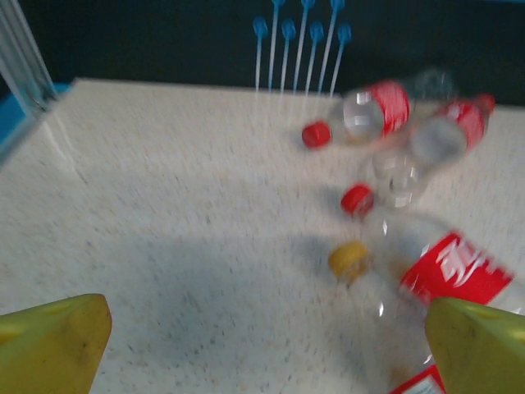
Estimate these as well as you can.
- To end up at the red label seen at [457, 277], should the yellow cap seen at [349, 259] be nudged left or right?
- Right.
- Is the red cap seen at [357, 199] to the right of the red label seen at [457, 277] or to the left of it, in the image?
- Left.
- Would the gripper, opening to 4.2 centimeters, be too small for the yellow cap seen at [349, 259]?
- No.
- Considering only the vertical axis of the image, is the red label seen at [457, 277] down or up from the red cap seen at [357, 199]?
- Down.
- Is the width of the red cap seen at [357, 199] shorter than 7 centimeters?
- Yes.
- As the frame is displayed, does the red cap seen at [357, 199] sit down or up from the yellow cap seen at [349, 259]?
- Up.
